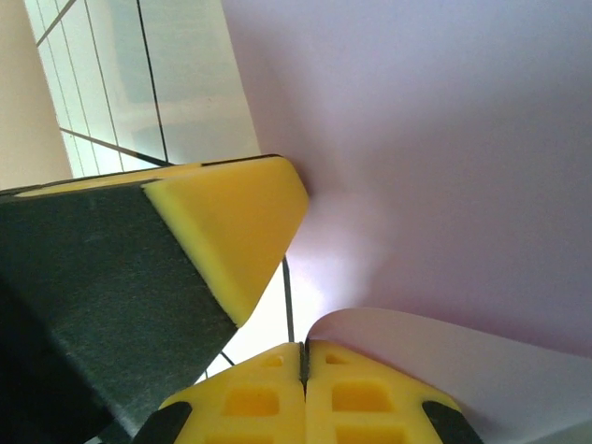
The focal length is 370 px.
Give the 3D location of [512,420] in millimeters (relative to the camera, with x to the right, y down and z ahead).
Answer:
(43, 39, 72)

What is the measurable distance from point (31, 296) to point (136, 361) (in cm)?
2.2

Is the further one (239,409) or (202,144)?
(202,144)

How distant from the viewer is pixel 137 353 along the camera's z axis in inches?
2.86

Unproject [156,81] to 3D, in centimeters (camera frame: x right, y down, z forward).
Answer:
(-6.5, -6.6, 17.3)

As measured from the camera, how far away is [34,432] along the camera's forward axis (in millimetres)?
75

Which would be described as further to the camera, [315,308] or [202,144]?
[202,144]

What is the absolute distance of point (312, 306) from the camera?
118 millimetres

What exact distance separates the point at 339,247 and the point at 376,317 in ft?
0.067

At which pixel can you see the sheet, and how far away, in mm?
(447,138), 68 mm

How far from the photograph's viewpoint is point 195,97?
0.477ft

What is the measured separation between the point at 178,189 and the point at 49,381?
47 mm

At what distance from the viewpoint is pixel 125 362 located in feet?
0.237

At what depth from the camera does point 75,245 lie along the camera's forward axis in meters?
0.065

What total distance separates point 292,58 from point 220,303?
6.4 centimetres

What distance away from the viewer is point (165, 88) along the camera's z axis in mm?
167

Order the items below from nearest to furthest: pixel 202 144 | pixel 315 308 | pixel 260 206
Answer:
pixel 260 206
pixel 315 308
pixel 202 144

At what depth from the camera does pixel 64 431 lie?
7.8cm
